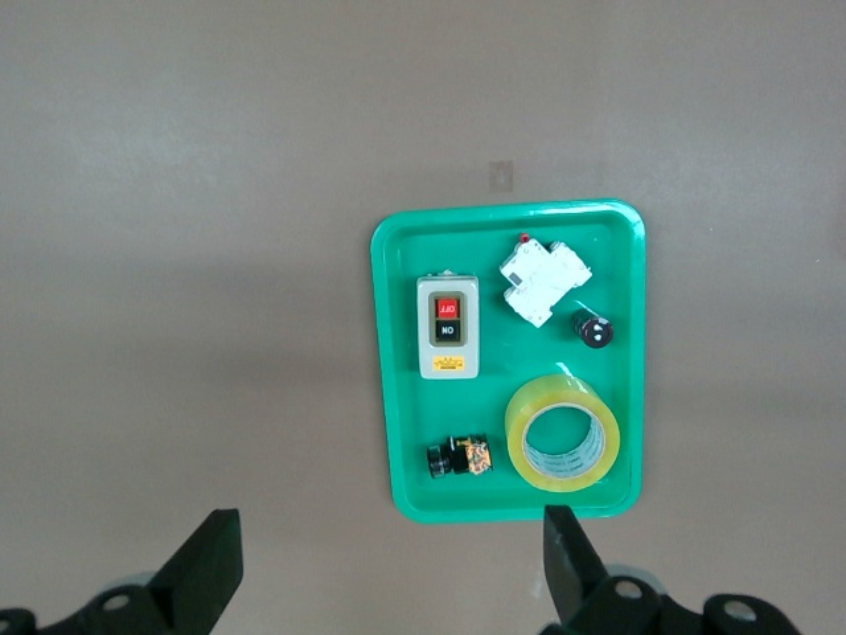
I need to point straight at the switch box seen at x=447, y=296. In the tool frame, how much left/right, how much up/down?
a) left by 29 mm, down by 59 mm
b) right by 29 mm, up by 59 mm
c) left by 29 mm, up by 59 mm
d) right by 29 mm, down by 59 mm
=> b
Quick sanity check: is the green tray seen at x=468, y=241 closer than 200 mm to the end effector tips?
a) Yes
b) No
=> b
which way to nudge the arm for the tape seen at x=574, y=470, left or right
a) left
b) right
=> b
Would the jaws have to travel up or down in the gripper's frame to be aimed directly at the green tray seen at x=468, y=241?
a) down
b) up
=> b
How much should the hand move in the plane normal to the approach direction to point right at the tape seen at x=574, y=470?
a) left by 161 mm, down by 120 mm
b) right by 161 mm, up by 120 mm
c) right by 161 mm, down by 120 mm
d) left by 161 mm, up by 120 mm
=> c
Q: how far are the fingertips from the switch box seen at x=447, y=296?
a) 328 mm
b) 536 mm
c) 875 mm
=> a
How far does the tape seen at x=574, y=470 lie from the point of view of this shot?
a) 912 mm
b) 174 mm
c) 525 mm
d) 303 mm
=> c
